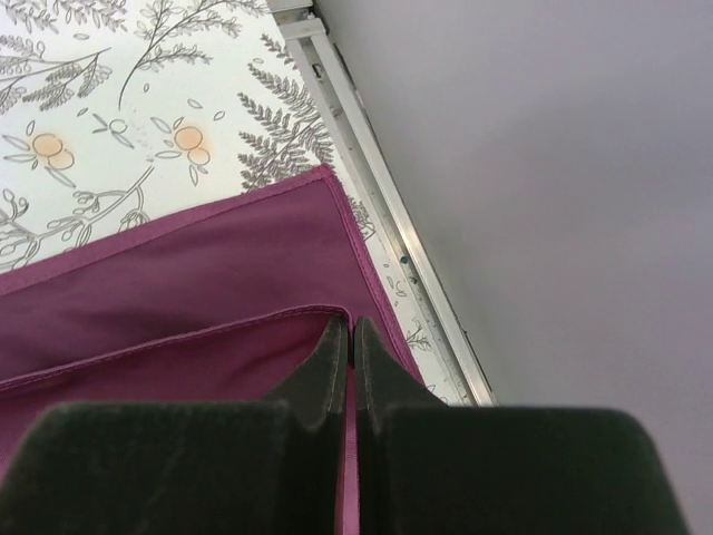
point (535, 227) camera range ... 21.0 cm
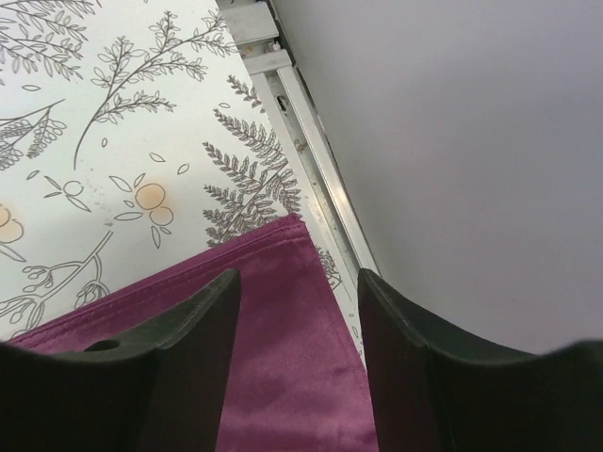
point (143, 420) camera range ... 6.1 cm
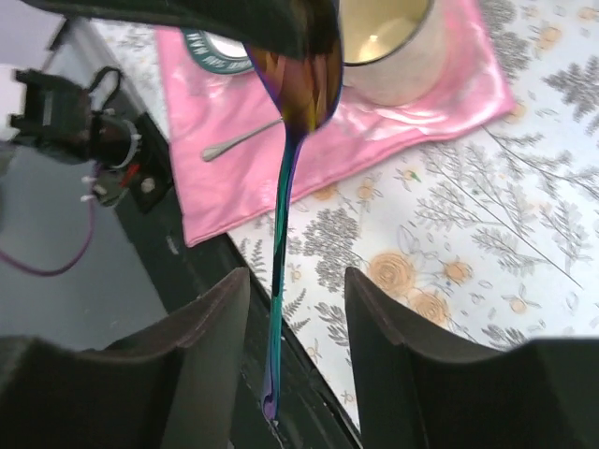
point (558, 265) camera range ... 25.9 cm
